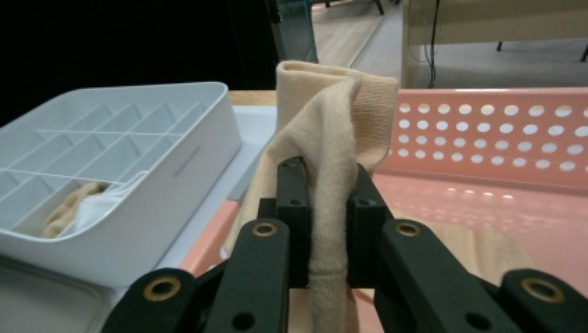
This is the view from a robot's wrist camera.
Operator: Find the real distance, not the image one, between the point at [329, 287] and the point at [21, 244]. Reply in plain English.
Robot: The estimated distance from the point at [21, 244] to the point at [329, 287] is 10.9 inches.
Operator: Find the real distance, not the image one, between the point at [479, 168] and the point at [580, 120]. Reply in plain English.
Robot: The estimated distance from the point at [580, 120] to the point at [479, 168] is 2.8 inches.
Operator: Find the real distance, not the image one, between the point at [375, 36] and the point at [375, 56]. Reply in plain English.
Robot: The estimated distance from the point at [375, 56] to the point at [375, 36] is 17.2 inches.
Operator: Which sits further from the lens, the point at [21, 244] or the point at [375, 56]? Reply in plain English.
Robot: Between the point at [375, 56] and the point at [21, 244], the one lying at greater depth is the point at [375, 56].
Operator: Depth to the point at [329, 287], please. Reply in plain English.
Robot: From the viewpoint of this photo, the point at [329, 287] is 2.8 inches away.
